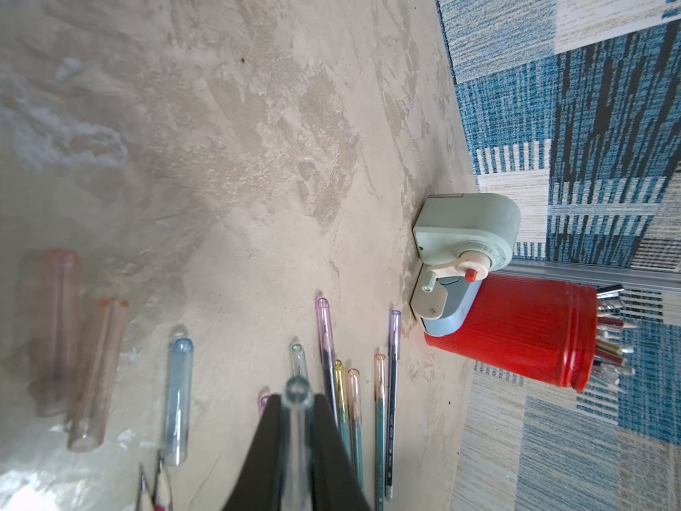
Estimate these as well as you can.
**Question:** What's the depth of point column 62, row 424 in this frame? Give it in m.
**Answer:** 0.084 meters.

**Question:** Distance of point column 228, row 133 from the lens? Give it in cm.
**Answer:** 12.7 centimeters.

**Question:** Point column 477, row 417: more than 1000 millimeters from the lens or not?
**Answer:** No.

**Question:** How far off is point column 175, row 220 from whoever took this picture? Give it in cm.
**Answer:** 11.0 centimeters.

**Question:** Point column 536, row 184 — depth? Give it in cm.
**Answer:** 58.6 centimeters.

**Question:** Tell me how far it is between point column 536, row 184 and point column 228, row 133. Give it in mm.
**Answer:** 621 millimeters.

